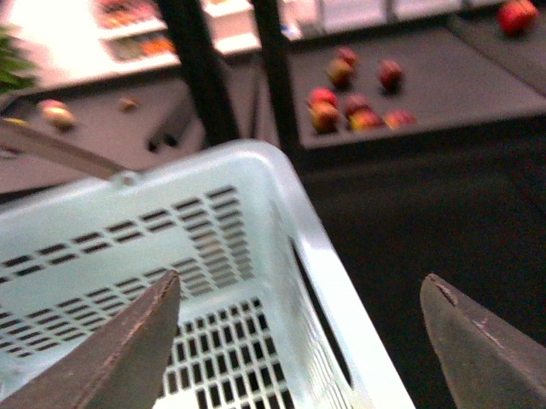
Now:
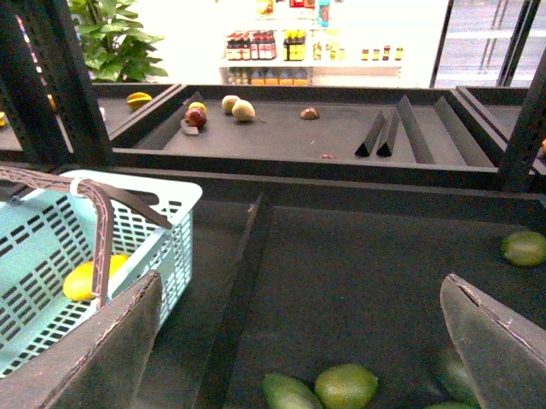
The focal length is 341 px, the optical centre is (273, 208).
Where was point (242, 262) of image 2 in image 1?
hidden
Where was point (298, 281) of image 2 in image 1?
hidden
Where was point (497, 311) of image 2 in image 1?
on the gripper
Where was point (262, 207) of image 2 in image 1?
hidden
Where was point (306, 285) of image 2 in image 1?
hidden
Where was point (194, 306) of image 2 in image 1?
hidden
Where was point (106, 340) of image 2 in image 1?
on the gripper
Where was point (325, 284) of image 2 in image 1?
hidden
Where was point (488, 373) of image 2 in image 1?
on the gripper
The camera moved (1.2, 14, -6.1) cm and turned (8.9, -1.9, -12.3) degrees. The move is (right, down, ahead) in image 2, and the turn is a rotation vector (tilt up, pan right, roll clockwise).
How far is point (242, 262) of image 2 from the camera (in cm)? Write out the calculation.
In image 1: hidden, so can't triangulate
Depth ≈ 58.5 cm
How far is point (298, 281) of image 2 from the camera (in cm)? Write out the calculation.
In image 1: hidden, so can't triangulate
Depth ≈ 65.0 cm
